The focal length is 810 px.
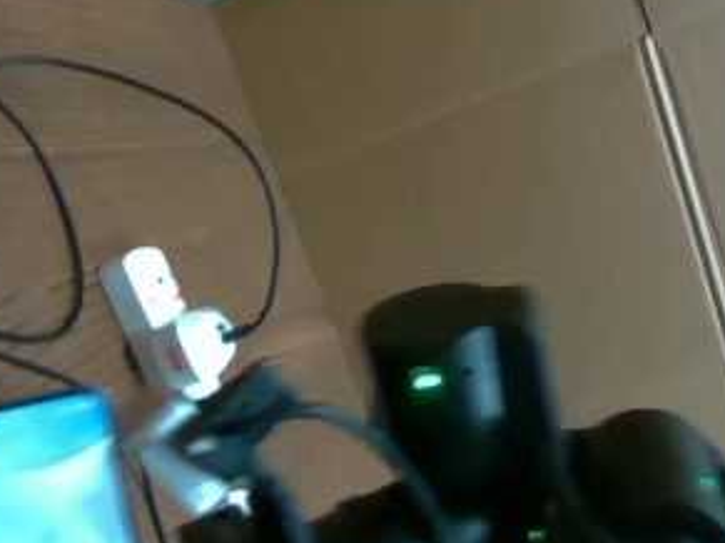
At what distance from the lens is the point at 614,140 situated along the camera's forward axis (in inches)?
34.26

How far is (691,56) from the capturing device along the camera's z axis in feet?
2.755

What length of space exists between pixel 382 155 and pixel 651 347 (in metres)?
0.374

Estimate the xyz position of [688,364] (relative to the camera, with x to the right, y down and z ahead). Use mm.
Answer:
(368, 105, 887)

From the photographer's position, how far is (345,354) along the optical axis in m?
0.979

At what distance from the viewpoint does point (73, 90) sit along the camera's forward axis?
0.643 metres

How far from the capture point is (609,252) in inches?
34.99

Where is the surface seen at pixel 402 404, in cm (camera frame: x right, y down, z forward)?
(1.5, 4.8, 28.6)

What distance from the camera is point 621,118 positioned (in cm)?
86.5

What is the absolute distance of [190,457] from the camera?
25.5cm

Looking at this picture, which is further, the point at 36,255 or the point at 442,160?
the point at 442,160

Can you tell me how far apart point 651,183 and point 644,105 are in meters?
0.081

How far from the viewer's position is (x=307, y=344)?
0.895 metres

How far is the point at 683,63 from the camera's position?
84.3 cm

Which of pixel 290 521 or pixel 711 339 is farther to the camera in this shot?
pixel 711 339

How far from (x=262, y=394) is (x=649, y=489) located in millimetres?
141

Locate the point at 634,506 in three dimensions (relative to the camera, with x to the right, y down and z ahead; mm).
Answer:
(96, 83, 275)

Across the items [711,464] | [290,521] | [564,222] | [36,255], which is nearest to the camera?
[290,521]

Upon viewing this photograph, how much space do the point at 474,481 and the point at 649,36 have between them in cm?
69.1

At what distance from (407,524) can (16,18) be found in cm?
49.4

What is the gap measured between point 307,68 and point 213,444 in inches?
29.27

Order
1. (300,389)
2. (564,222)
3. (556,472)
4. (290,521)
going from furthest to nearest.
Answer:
(564,222) → (300,389) → (556,472) → (290,521)

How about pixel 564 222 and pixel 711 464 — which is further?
pixel 564 222
